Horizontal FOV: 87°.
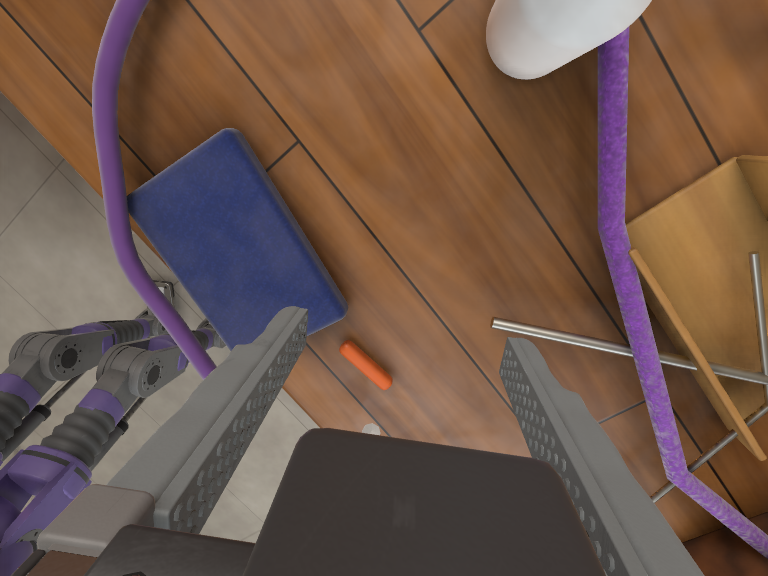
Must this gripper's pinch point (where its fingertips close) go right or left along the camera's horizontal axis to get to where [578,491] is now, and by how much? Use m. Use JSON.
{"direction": "right", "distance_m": 0.035}

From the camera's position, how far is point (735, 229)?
30.7cm

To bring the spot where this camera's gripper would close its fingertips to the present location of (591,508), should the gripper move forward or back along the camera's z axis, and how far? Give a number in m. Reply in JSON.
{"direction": "back", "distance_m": 0.082}

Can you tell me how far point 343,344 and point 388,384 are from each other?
57 mm

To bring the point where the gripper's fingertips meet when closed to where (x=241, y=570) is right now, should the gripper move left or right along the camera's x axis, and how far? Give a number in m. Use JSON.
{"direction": "left", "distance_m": 0.027}

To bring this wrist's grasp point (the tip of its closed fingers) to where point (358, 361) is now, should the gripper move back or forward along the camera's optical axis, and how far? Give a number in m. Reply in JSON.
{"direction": "forward", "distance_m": 0.209}

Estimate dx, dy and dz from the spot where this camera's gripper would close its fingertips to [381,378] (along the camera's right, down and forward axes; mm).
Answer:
(-11, 63, 213)

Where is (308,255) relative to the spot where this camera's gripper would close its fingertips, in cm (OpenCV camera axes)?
(-7.1, -4.9, 16.9)

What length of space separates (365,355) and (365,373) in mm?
17

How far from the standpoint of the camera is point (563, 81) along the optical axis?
29.1 cm

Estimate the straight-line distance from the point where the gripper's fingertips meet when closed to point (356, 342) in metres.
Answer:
0.22

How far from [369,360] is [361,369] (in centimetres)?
1.1

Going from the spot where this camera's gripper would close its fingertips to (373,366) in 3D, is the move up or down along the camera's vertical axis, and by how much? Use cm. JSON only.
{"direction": "down", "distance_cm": 5.2}

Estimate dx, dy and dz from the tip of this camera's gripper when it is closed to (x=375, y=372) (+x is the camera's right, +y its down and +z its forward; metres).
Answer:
(-0.016, 0.057, 0.211)

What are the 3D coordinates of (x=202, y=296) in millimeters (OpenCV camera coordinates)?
(-160, 7, 356)

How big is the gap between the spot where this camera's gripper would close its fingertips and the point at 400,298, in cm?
19.8

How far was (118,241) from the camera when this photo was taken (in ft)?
1.08

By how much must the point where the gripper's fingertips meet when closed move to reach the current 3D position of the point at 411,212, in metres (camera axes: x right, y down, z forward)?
(0.014, -0.085, 0.169)

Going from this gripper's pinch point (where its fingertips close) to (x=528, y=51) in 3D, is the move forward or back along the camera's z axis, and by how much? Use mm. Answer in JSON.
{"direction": "forward", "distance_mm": 49}

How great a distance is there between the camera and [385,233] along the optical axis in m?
0.34
